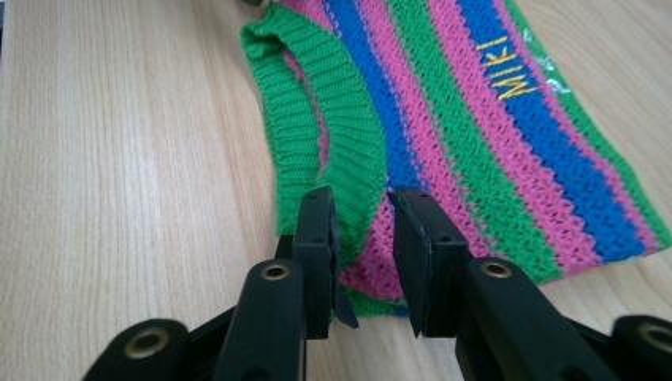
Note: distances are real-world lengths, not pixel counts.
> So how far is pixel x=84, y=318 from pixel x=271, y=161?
0.084 m.
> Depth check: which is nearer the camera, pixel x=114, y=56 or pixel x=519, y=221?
Pixel x=519, y=221.
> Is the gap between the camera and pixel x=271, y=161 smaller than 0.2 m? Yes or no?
Yes.
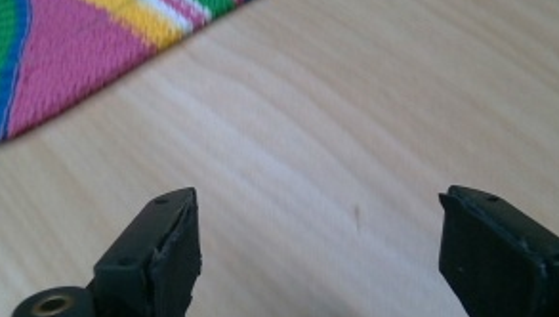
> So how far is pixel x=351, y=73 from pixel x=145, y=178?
0.099 m.
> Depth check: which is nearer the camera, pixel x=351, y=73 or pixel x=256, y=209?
Pixel x=256, y=209.
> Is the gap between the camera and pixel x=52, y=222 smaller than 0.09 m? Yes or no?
No.
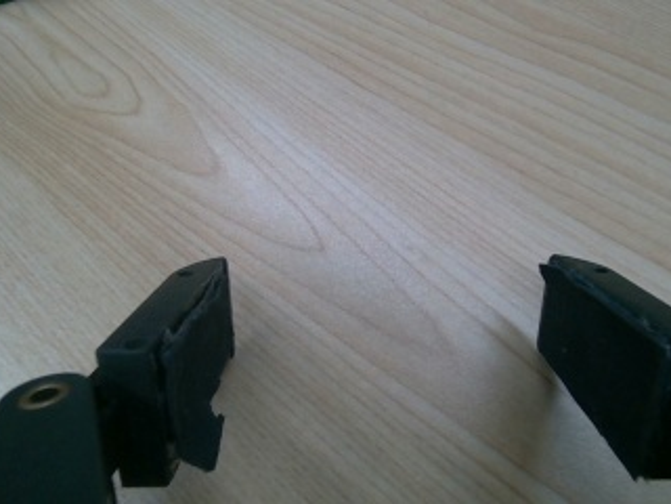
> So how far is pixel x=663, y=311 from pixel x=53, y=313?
0.126 m.
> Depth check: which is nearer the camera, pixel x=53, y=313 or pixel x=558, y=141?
Pixel x=53, y=313.
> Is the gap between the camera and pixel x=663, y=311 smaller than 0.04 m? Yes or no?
No.
